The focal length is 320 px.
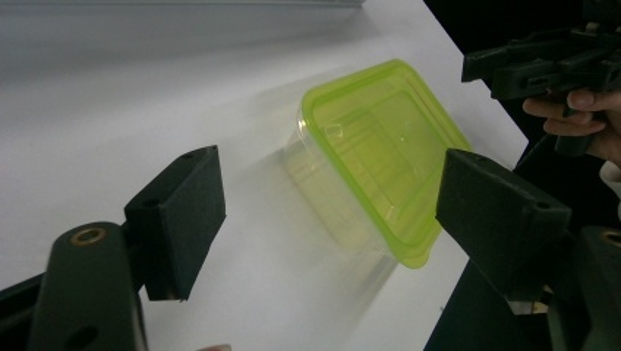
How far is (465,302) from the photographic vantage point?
0.810 feet

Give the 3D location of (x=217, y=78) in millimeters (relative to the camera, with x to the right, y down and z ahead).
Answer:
(-61, -64, 208)

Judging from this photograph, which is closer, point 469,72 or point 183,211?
point 183,211

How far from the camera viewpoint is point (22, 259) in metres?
0.118

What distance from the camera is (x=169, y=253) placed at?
73 millimetres

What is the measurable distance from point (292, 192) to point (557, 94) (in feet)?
0.870

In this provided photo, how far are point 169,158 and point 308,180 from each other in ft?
0.288

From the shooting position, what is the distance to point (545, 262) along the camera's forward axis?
7.3cm

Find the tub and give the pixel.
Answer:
(381,154)

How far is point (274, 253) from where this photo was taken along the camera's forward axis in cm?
17.7

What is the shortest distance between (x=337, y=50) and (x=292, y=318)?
24.3 centimetres

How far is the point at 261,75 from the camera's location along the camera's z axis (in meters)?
0.232

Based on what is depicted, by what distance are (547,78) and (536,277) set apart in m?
0.217

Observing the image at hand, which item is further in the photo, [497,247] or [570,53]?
[570,53]

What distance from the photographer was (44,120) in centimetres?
14.1

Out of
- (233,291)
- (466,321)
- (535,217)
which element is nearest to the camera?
(535,217)

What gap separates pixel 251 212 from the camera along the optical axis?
0.180 meters

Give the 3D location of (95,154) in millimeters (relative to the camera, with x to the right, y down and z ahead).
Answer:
(-100, -10, 147)
